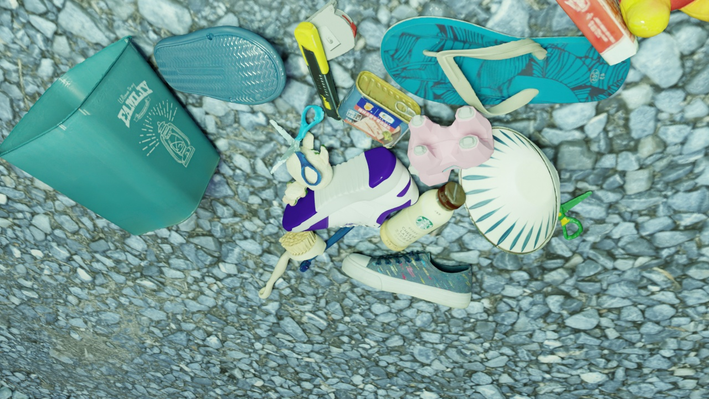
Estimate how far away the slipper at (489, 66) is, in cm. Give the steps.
Opposite edges: (381, 52), (621, 86)
Physical span parallel to the image plane ≈ 29.3 cm
Span in the image = √((621 − 381)² + (86 − 52)²) = 242 px
Focal length ≈ 510 px
Distance = focal length × physical span ÷ span in the image = 510 × 29.3 ÷ 242 = 61.7 cm
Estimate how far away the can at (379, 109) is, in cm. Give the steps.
Opposite edges: (349, 92), (408, 128)
Physical span parallel to the image plane ≈ 9.3 cm
Span in the image = √((408 − 349)² + (128 − 92)²) = 69 px
Distance = focal length × physical span ÷ span in the image = 510 × 9.3 ÷ 69 = 68.7 cm
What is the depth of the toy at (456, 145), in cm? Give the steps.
Opposite edges: (408, 146), (493, 145)
Physical span parallel to the image plane ≈ 11.4 cm
Span in the image = √((493 − 408)² + (146 − 145)²) = 85 px
Distance = focal length × physical span ÷ span in the image = 510 × 11.4 ÷ 85 = 68.4 cm
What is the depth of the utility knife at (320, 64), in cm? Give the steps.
Opposite edges: (301, 22), (339, 119)
Physical span parallel to the image plane ≈ 14.0 cm
Span in the image = √((339 − 301)² + (119 − 22)²) = 104 px
Distance = focal length × physical span ÷ span in the image = 510 × 14.0 ÷ 104 = 68.7 cm
